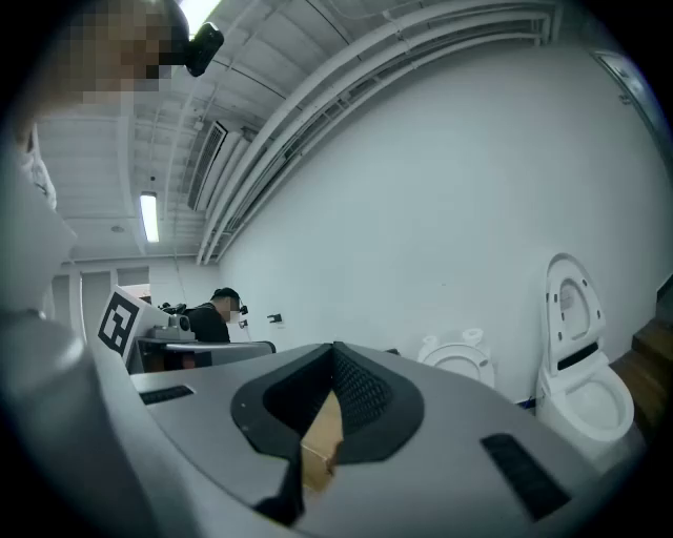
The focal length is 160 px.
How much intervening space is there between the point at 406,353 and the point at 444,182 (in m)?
1.137

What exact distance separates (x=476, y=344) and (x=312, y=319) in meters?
1.279

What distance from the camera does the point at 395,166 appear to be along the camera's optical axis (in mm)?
963

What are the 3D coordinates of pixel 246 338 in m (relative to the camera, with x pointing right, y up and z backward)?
(-1.568, -1.283, -2.410)

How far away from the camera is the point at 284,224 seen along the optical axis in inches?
66.06

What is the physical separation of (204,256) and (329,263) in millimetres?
3208

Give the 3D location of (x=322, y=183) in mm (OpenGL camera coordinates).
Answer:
(-131, 747, -1350)

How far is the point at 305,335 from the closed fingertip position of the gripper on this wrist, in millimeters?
1606

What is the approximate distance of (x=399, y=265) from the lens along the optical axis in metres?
0.995

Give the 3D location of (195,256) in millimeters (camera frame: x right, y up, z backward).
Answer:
(-3185, 189, -2880)

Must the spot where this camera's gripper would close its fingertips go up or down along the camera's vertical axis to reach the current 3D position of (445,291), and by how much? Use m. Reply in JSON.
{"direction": "down", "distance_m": 0.102}

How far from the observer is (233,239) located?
2.574 meters

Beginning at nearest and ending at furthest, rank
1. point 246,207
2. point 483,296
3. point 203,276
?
1. point 483,296
2. point 246,207
3. point 203,276

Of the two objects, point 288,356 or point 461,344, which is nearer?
point 288,356

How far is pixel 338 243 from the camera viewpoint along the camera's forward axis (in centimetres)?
127.2

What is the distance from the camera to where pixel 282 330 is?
1.779 meters

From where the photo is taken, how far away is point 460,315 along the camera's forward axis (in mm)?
773

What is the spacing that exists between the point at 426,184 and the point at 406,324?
90.9 centimetres

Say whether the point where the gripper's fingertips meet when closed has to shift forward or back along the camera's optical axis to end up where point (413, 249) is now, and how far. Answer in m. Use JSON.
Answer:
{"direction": "forward", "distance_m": 0.828}

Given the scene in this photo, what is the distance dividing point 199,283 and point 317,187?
333.0cm

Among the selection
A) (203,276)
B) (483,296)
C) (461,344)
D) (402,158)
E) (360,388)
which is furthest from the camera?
(203,276)

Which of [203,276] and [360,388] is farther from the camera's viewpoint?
[203,276]

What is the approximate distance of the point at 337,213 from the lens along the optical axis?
4.168 ft

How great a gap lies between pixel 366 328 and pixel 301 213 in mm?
1205

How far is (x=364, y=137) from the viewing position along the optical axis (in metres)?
1.080

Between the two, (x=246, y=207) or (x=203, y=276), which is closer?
(x=246, y=207)

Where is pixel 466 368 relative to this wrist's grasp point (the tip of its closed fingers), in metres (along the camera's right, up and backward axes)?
(0.582, -0.404, -0.407)
